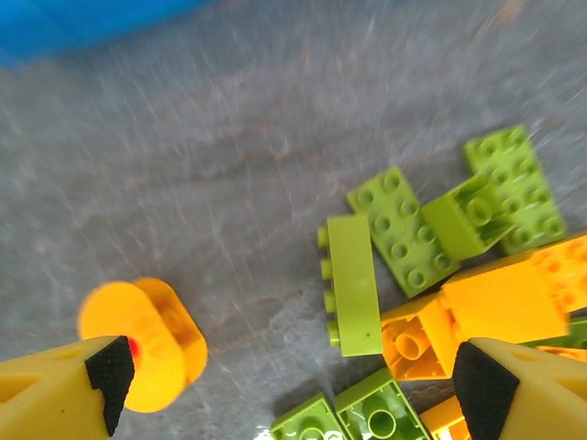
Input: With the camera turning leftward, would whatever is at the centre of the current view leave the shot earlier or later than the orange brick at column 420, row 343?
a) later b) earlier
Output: a
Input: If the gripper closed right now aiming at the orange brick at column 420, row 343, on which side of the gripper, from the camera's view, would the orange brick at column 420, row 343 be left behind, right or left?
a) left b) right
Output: b
